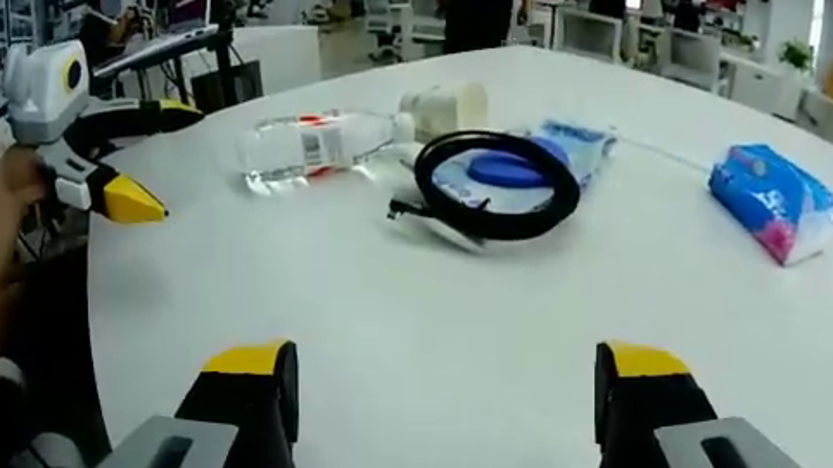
[request] depth from camera for the bottle near column 308, row 144
No need to be exact. Reply in plain English.
[reply] Its depth is about 0.32 m.
[request] Determine the physical width of the bottle near column 308, row 144. No need to be exact. Reply in plain English.
[reply] Around 0.05 m, I'd say.
